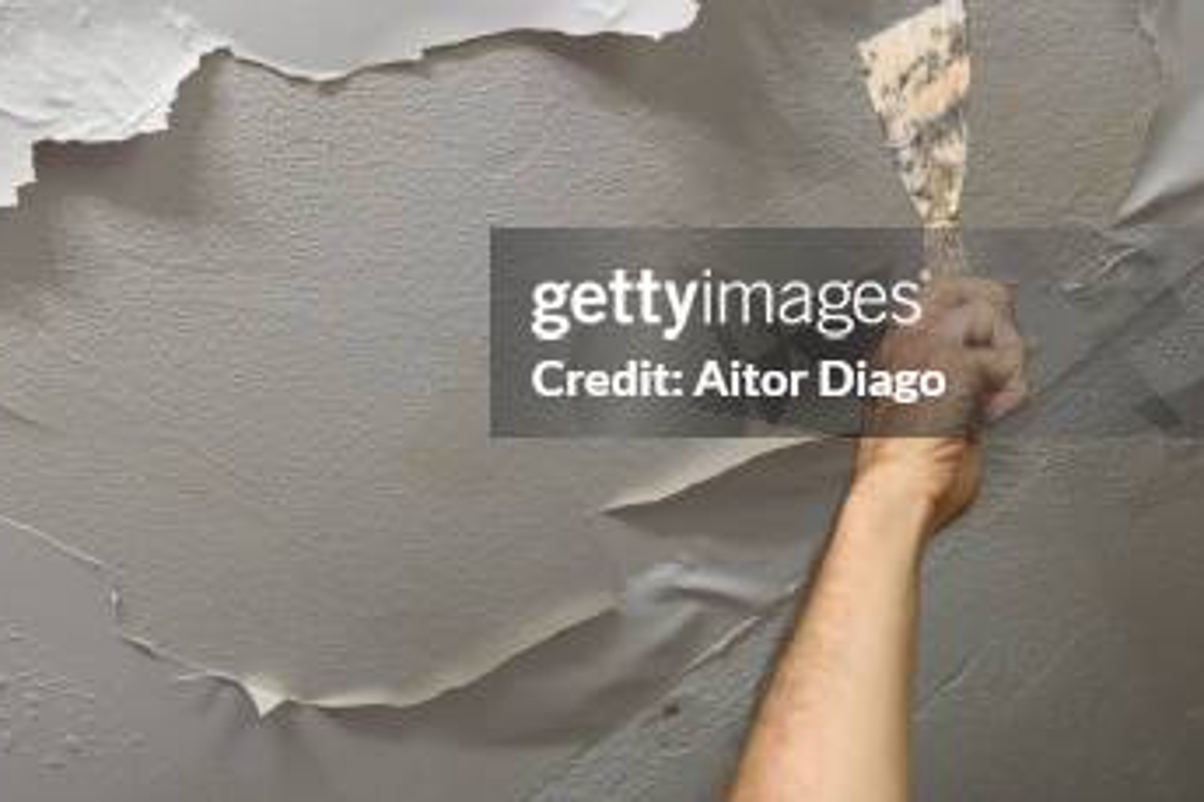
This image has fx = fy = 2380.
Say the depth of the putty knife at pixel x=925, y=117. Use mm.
1068mm.
